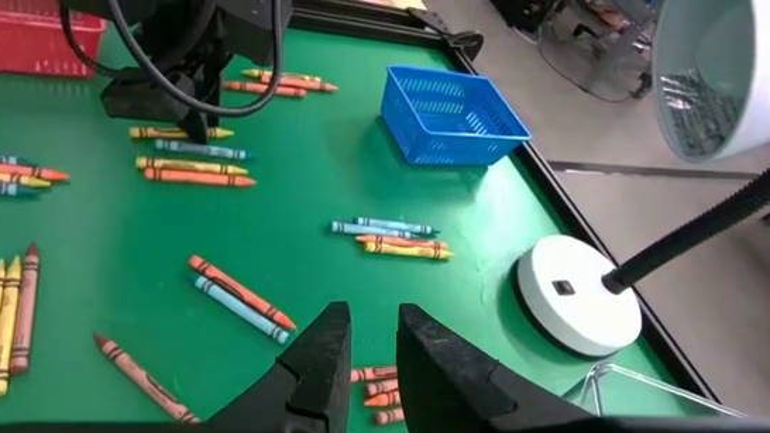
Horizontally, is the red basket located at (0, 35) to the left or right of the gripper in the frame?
left

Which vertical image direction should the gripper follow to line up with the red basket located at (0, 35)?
up

